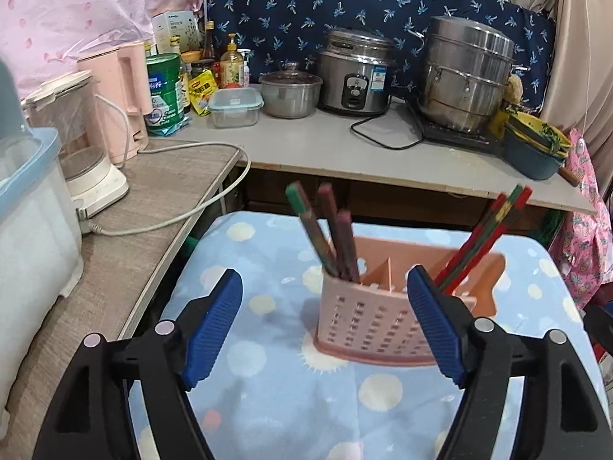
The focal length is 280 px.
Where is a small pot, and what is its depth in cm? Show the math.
Pixel: (290, 93)
Edge pixels: (260, 90), (320, 90)
Apparent size = 320 - 260 = 60 px
Actual size: about 17.1 cm
Depth = focal length * actual size / apparent size = 280 * 17.1 / 60 = 79.8 cm
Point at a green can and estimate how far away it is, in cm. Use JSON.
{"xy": [165, 66], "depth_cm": 54.3}
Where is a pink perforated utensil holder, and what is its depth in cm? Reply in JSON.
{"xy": [368, 323], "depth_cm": 23.8}
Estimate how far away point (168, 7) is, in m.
0.70
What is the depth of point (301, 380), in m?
0.26
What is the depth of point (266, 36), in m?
0.96
